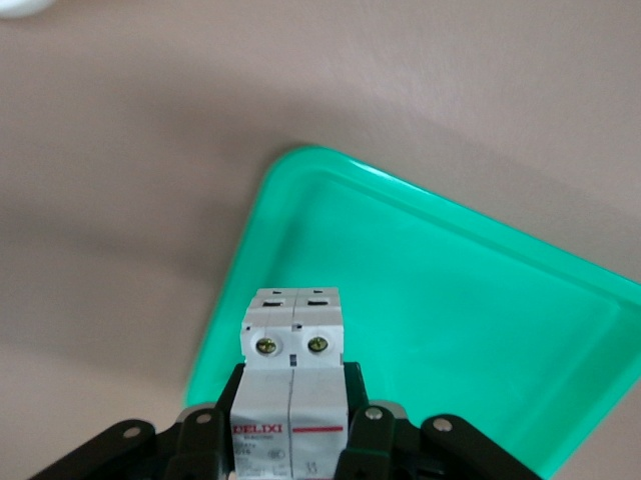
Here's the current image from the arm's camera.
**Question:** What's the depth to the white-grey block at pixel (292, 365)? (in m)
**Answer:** It's roughly 0.143 meters from the lens.

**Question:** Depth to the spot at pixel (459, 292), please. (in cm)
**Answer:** Roughly 30.5 centimeters.

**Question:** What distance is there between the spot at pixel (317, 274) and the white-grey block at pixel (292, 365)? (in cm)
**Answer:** About 15.8 centimeters apart.

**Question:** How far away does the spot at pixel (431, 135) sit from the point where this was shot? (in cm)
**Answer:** Depth: 26.4 centimeters.

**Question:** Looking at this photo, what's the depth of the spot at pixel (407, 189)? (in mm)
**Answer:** The spot at pixel (407, 189) sits about 252 millimeters away.

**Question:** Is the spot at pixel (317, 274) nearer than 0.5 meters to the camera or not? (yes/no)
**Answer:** yes

